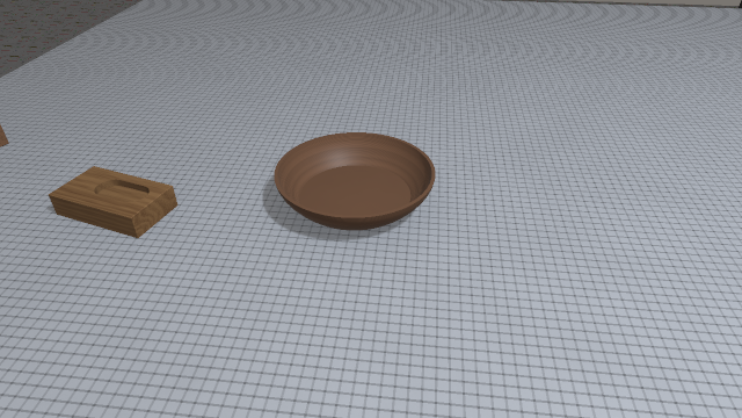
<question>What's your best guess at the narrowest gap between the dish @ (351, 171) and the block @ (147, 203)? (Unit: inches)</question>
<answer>about 3.5 in</answer>
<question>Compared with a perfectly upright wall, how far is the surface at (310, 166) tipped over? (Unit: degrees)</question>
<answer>about 42 deg</answer>
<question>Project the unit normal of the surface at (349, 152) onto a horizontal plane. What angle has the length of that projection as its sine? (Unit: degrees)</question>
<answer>about 51 deg</answer>
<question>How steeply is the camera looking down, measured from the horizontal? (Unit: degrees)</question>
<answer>about 36 deg</answer>
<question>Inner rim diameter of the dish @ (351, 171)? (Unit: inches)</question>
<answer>about 5.3 in</answer>
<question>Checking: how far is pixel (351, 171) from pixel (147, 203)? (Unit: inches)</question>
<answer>about 7.2 in</answer>
